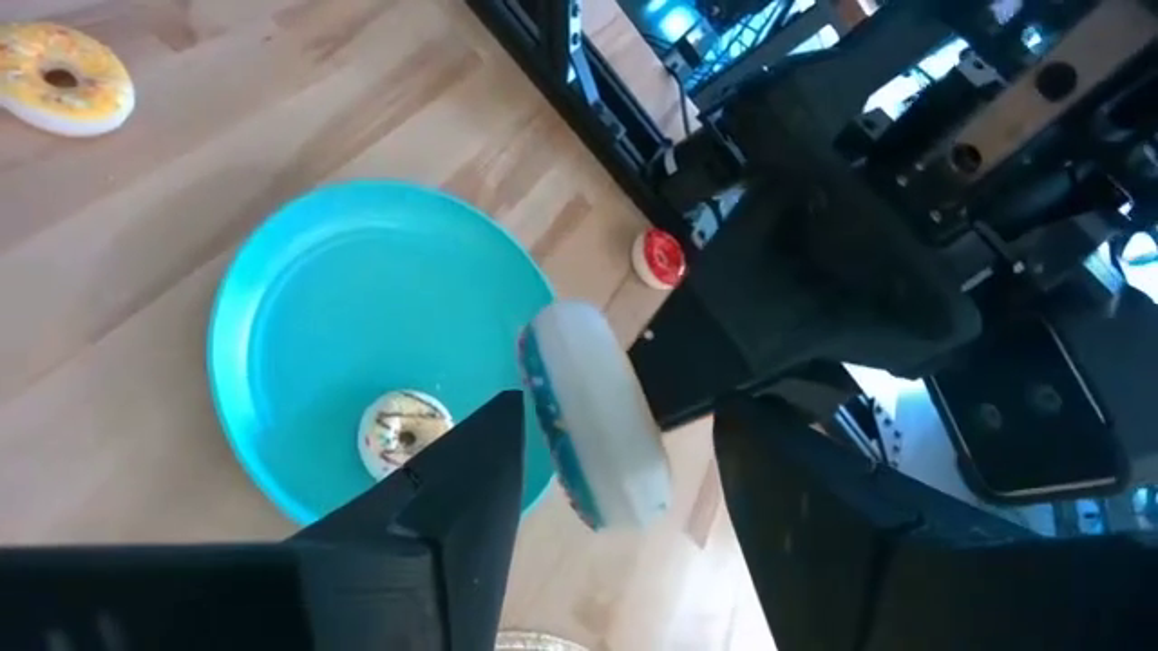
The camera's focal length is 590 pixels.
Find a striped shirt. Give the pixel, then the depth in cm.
There isn't a striped shirt in this view.
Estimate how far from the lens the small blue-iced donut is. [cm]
Looks like 10.7 cm.
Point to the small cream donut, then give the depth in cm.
402,431, 28.5 cm
